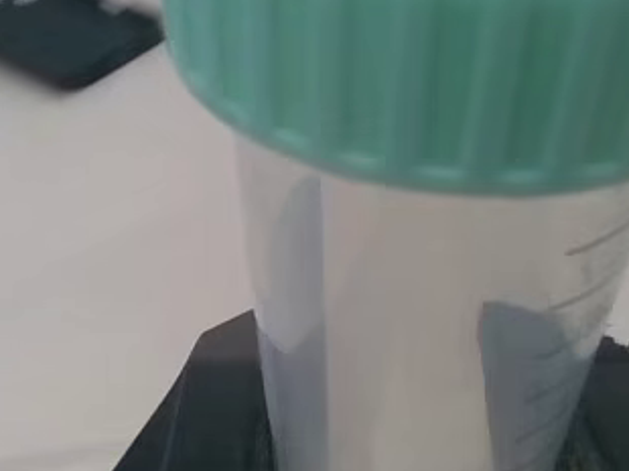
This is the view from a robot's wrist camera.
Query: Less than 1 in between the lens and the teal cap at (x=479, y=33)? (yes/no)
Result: No
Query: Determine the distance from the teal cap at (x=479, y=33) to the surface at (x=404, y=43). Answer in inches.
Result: 0.2 in
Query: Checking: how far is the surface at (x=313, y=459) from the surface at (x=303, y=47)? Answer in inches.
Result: 1.3 in
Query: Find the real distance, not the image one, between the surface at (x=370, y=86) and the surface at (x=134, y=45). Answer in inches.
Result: 16.4 in
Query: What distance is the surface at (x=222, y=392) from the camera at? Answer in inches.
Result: 2.8 in
